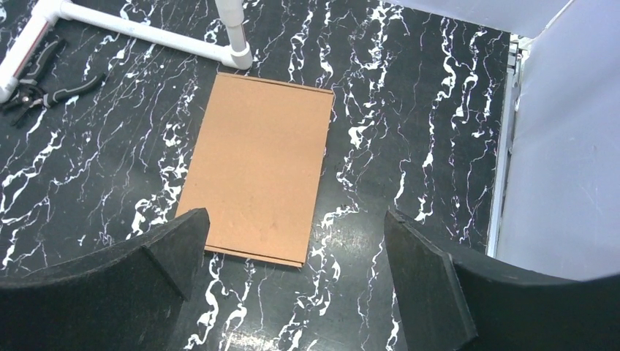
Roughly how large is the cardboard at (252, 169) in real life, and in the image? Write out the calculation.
Physical size ≈ 26.0 cm
Opposite edges: (237, 255), (269, 80)
Apparent size = √((269 - 237)² + (255 - 80)²) = 178 px
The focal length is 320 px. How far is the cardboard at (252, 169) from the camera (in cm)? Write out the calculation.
Distance from the camera = focal length × physical size / apparent size = 320 × 26.0 / 178 = 46.7 cm
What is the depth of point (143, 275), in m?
0.09
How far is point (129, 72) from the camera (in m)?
0.55
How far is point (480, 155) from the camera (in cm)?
52.7
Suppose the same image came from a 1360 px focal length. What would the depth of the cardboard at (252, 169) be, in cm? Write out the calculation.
Distance from the camera = focal length × physical size / apparent size = 1360 × 26.0 / 178 = 198.7 cm
